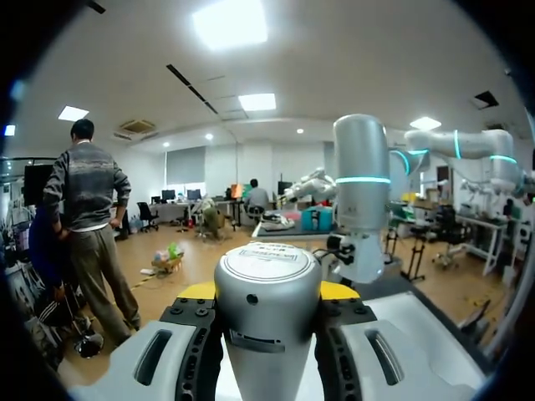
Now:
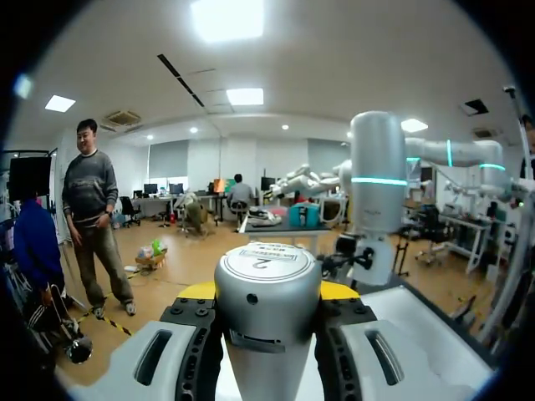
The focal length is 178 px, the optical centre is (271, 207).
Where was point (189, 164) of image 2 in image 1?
[206, 171]
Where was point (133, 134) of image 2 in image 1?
[149, 142]
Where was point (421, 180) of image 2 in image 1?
[438, 179]
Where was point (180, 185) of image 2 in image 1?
[198, 190]
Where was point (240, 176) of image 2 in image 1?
[256, 181]
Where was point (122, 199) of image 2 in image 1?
[140, 204]
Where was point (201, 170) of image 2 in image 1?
[219, 175]
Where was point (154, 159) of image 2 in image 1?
[171, 166]
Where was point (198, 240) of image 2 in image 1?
[215, 244]
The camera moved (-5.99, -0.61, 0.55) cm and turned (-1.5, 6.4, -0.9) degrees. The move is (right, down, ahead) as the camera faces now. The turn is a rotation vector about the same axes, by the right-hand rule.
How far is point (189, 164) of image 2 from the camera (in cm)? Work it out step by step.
Same point in image 1: (206, 171)
Lens distortion: too large to triangulate
Depth by eye ~ 452.0 cm
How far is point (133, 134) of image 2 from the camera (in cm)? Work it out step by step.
Same point in image 1: (149, 142)
Lens distortion: too large to triangulate
Depth by eye ~ 327.2 cm
